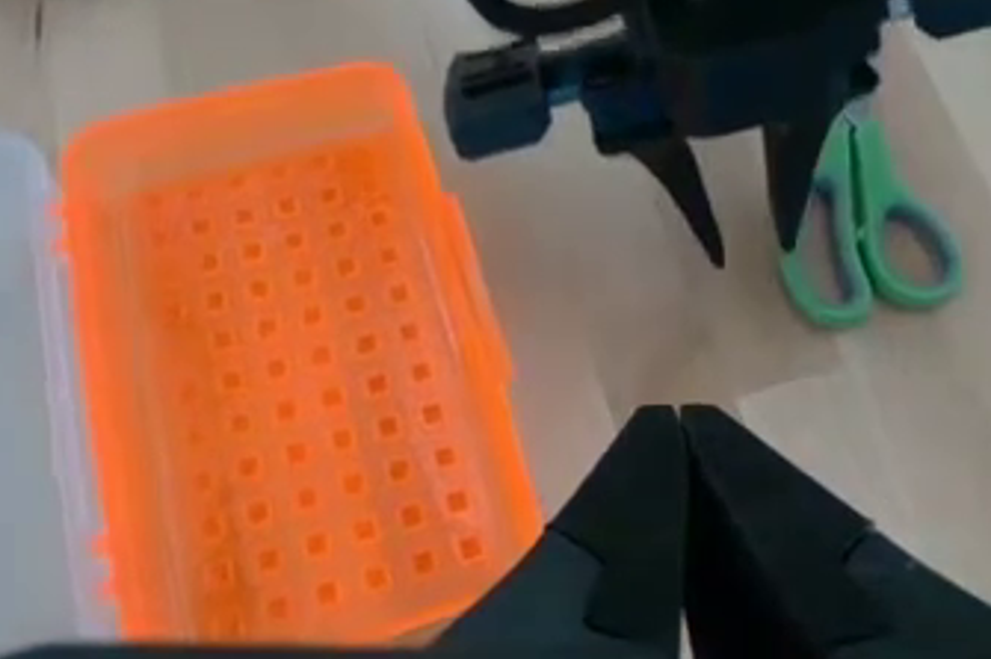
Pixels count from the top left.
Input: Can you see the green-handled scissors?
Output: yep
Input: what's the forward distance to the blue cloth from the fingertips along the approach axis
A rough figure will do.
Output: I can't answer that: there isn't a blue cloth in the photo.
